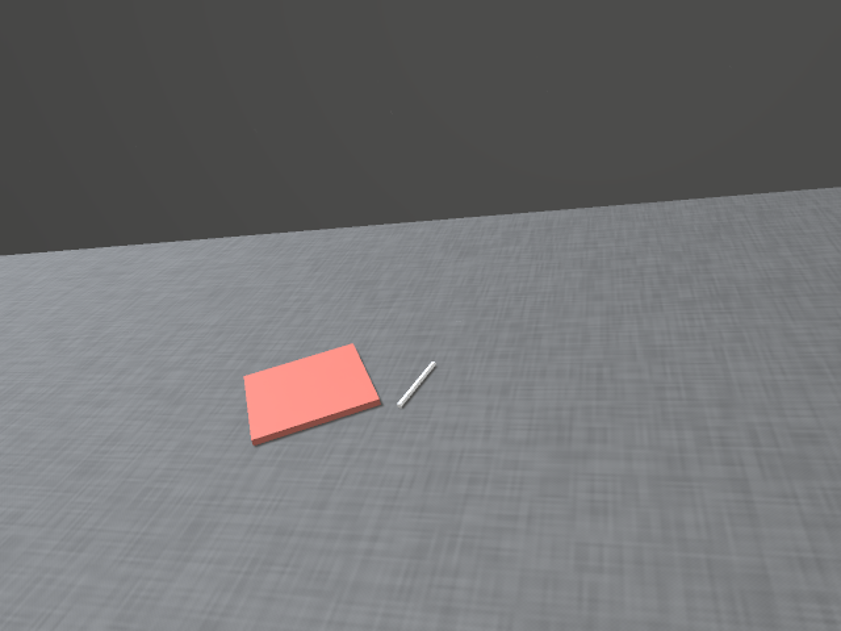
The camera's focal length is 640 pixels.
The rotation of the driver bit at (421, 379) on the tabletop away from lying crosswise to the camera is 63°.
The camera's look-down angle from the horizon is 27°.
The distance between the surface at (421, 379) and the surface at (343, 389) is 5 centimeters.
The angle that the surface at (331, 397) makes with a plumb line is 90°.
